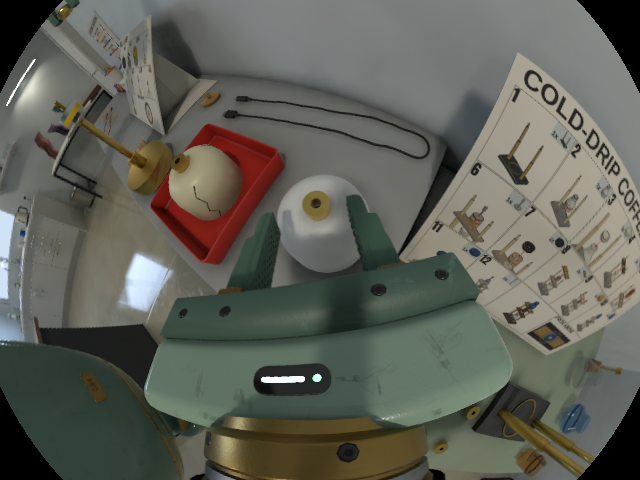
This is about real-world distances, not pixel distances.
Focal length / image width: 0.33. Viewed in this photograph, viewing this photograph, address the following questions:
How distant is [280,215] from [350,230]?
0.235ft

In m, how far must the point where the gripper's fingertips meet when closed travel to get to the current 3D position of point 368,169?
0.167

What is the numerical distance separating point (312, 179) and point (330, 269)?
99 millimetres

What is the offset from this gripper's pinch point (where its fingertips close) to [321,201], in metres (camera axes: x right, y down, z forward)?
(0.007, -0.015, 0.027)

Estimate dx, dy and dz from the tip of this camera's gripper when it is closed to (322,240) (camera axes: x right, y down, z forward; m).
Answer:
(0.008, 0.018, 0.038)

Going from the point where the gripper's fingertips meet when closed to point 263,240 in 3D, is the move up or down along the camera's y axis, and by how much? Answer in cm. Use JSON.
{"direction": "down", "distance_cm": 1.8}

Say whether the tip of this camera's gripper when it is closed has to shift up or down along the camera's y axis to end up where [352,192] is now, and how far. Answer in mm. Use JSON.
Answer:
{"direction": "up", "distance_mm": 28}

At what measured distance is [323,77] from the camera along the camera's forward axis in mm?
291

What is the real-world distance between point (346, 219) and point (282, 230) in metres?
0.064

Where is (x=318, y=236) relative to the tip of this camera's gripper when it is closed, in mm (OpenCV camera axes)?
(5, 15, 38)

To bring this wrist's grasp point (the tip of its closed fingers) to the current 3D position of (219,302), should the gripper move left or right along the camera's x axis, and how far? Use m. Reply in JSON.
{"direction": "left", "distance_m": 0.030}

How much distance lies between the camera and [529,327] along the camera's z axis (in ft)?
0.692

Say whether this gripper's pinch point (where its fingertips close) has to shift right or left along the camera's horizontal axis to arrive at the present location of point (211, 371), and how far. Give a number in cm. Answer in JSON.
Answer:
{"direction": "left", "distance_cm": 2.4}

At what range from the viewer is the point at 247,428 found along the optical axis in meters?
0.030

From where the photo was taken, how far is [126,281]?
1230mm

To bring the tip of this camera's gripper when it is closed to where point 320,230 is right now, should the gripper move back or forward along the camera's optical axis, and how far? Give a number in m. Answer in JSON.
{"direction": "forward", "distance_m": 0.037}

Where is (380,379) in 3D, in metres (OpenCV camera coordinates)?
(0.013, 0.030, 0.038)

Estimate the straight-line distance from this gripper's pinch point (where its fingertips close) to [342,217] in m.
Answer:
0.046

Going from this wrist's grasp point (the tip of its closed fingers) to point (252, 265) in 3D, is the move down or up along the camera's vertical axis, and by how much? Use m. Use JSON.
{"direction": "down", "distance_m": 0.031}

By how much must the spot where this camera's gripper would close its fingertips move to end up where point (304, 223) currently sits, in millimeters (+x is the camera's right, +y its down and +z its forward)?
(-8, 3, 40)
